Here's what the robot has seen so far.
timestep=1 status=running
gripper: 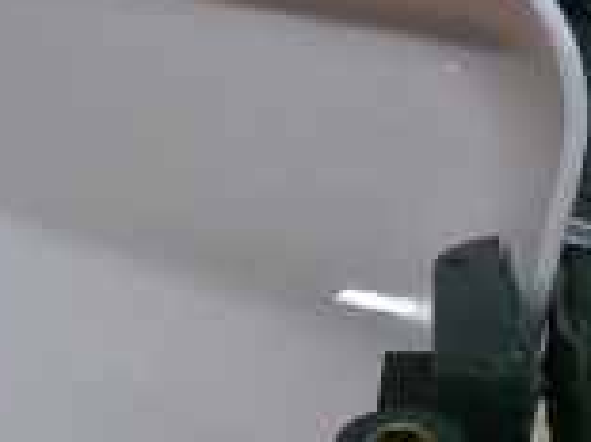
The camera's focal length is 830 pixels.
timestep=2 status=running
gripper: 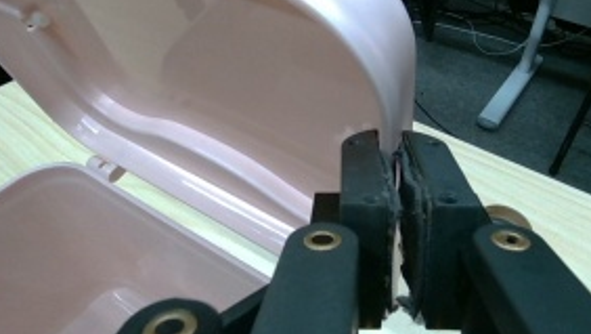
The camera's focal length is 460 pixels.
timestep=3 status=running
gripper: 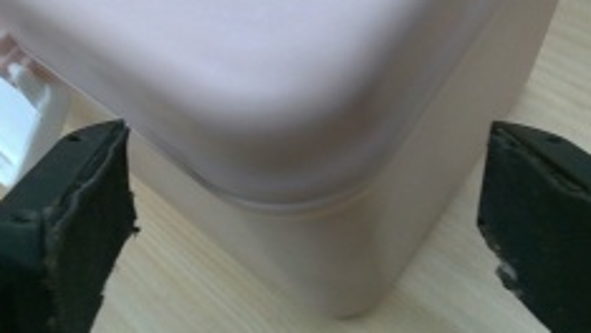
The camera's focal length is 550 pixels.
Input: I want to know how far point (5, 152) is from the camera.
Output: 5.4 in
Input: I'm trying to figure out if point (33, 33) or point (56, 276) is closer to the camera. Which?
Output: point (56, 276)
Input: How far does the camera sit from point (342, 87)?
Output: 3.6 in
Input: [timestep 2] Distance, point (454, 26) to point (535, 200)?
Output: 65.7 in
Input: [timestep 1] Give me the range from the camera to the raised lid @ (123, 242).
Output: 7.4 in
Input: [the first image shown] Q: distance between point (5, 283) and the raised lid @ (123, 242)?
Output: 1.3 in
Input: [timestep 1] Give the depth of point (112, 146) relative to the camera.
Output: 7.4 in
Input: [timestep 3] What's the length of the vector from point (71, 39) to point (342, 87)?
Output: 2.2 in
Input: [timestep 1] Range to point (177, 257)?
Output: 7.1 in
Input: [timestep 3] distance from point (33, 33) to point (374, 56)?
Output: 3.0 in
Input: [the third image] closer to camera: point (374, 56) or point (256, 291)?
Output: point (374, 56)
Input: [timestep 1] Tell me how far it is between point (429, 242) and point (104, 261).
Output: 2.9 in
